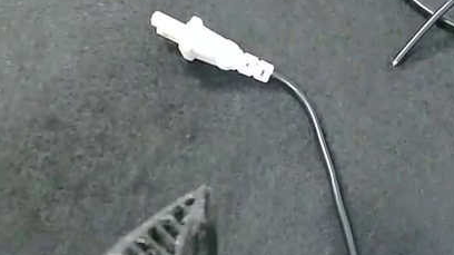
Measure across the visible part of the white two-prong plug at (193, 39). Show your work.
Physical span ≈ 5.1 cm
Endpoints: (153, 13), (258, 80)
Span in pixels = √((258 − 153)² + (80 − 13)²) = 125 px
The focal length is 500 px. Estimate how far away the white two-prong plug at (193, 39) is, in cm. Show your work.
Distance from the camera = focal length × physical span / span in pixels = 500 × 5.1 / 125 = 20.4 cm
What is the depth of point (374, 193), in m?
0.195
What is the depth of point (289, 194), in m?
0.196
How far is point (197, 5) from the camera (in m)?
0.235
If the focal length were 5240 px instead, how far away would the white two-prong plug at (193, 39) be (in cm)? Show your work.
Distance from the camera = focal length × physical span / span in pixels = 5240 × 5.1 / 125 = 213.8 cm
